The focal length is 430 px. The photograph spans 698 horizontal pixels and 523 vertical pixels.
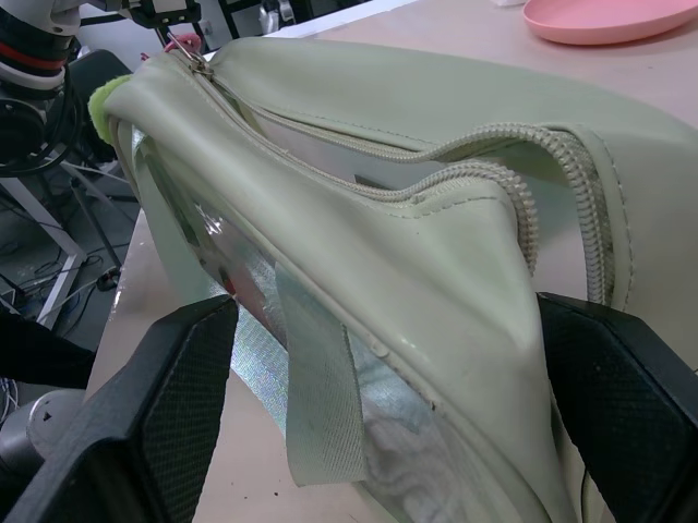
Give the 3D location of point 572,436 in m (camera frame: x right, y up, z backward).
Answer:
(0.041, -0.031, -0.076)

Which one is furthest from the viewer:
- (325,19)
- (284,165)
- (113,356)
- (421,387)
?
(325,19)

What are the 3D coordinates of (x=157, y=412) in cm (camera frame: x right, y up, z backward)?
(-2.6, -2.2, -6.1)

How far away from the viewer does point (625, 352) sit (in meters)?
0.066

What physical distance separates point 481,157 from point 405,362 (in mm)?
54

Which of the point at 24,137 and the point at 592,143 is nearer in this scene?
the point at 592,143

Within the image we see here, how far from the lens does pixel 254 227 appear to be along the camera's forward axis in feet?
0.329

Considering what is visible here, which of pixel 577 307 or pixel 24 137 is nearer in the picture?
pixel 577 307

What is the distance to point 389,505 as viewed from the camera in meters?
0.180

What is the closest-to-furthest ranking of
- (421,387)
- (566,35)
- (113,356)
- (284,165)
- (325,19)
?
(421,387) → (284,165) → (113,356) → (566,35) → (325,19)

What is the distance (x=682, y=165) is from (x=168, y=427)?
3.92 inches

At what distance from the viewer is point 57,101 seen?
360 millimetres

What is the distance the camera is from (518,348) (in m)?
0.071

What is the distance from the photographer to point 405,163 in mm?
110

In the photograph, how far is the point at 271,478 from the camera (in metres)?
0.204

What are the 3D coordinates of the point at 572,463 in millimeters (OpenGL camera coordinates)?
(42, -37, -77)

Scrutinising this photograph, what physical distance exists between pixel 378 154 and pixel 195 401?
79mm

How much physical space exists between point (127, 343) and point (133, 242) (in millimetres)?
121

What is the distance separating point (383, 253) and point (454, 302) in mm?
17

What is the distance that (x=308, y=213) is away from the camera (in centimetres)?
9.2

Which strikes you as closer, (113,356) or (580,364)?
(580,364)

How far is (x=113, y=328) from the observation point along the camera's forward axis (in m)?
0.323
